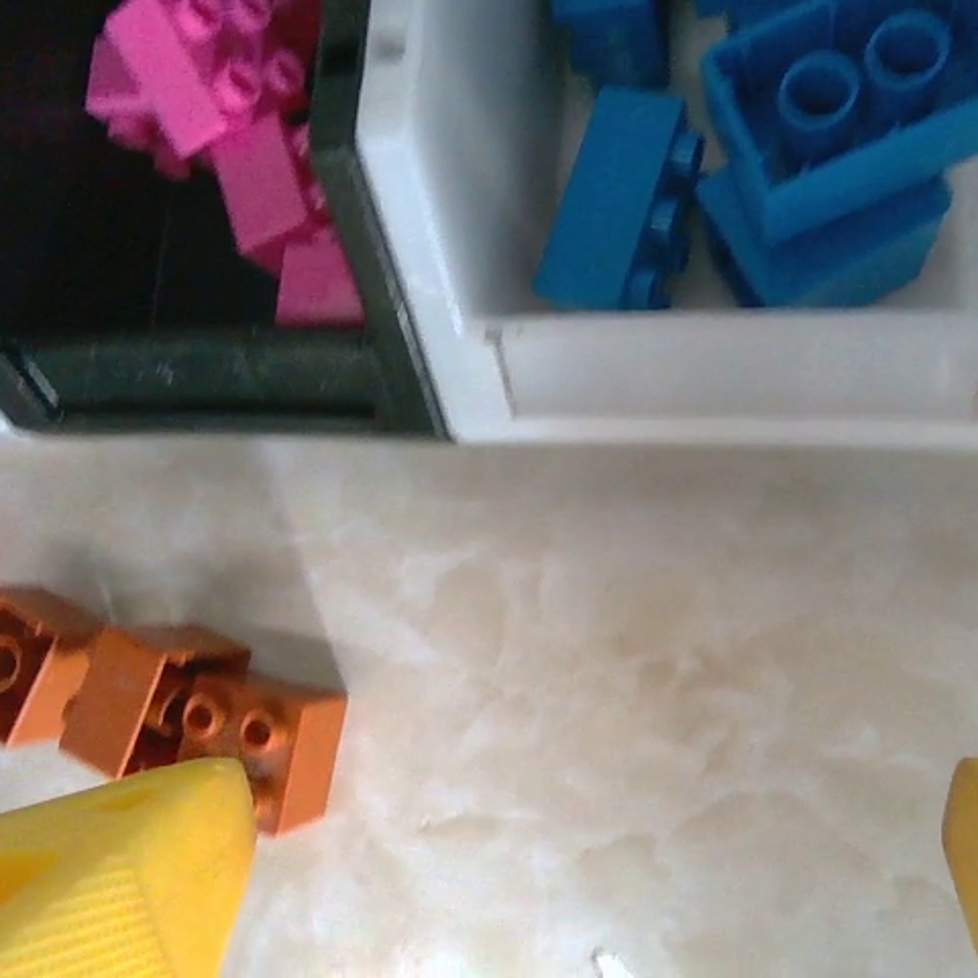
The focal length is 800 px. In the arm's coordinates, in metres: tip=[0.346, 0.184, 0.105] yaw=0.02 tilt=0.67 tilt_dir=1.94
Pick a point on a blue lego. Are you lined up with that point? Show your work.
Blue lego: at (620, 235)
Spot straight below the gripper: (705, 721)
Error right in the picture ~ -0.010 m
Error up in the picture ~ 0.101 m
Picture right, in the arm's axes = (cos(yaw), sin(yaw)) = (cos(0.02), sin(0.02)) = (1.000, 0.020)
Picture up, in the arm's axes = (-sin(yaw), cos(yaw)) = (-0.020, 1.000)
Move = error right * picture right + error up * picture up = -0.010 * (1.000, 0.020) + 0.101 * (-0.020, 1.000) = (-0.012, 0.101) m
New position = tip + move = (0.346, 0.184) + (-0.012, 0.101) = (0.334, 0.285) m
Length of the move = sqrt((-0.012)**2 + 0.101**2) = 0.102 m
Lined up (within 0.02 m)? 0.102 >= 0.02, so no
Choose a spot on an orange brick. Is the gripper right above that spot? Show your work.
Orange brick: at (280, 728)
Spot straight below the gripper: (705, 721)
Error right in the picture ~ -0.095 m
Error up in the picture ~ -0.002 m
Picture right, in the arm's axes = (cos(yaw), sin(yaw)) = (cos(0.02), sin(0.02)) = (1.000, 0.020)
Picture up, in the arm's axes = (-sin(yaw), cos(yaw)) = (-0.020, 1.000)
Move = error right * picture right + error up * picture up = -0.095 * (1.000, 0.020) + (-0.002) * (-0.020, 1.000) = (-0.095, -0.004) m
New position = tip + move = (0.346, 0.184) + (-0.095, -0.004) = (0.251, 0.180) m
Length of the move = sqrt((-0.095)**2 + (-0.004)**2) = 0.095 m
Lined up (within 0.02 m)? 0.095 >= 0.02, so no
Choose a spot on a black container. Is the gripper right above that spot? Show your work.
Black container: at (109, 310)
Spot straight below the gripper: (705, 721)
Error right in the picture ~ -0.156 m
Error up in the picture ~ 0.106 m
Picture right, in the arm's axes = (cos(yaw), sin(yaw)) = (cos(0.02), sin(0.02)) = (1.000, 0.020)
Picture up, in the arm's axes = (-sin(yaw), cos(yaw)) = (-0.020, 1.000)
Move = error right * picture right + error up * picture up = -0.156 * (1.000, 0.020) + 0.106 * (-0.020, 1.000) = (-0.158, 0.103) m
New position = tip + move = (0.346, 0.184) + (-0.158, 0.103) = (0.188, 0.287) m
Length of the move = sqrt((-0.158)**2 + 0.103**2) = 0.189 m
Lined up (within 0.02 m)? 0.189 >= 0.02, so no
